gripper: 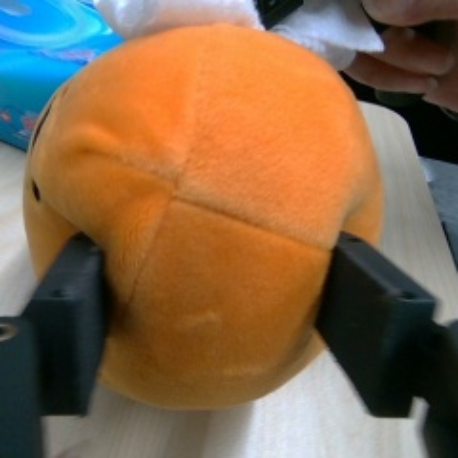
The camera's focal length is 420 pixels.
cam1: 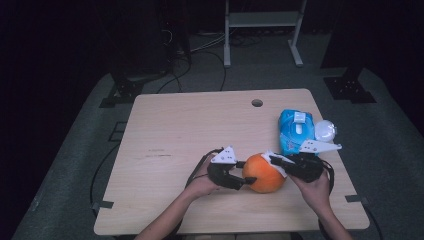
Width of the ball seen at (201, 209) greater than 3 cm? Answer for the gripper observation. Yes.
